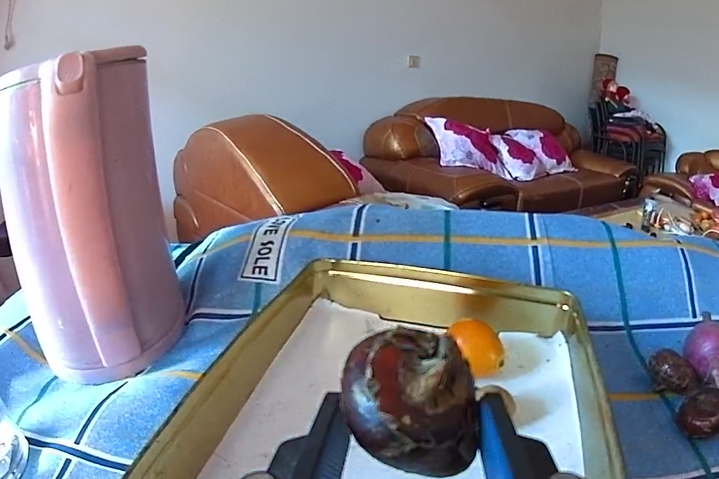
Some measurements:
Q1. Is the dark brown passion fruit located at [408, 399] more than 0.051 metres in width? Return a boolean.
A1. false

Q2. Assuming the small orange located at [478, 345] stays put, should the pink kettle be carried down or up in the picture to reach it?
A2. down

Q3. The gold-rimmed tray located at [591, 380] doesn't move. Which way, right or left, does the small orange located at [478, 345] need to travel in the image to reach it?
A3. right

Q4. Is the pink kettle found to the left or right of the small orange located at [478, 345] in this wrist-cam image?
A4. left

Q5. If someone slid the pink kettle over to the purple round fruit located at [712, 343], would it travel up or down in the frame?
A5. down

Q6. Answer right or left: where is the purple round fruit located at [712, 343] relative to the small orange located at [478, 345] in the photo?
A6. right

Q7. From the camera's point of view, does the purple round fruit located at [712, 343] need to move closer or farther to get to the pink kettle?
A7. closer

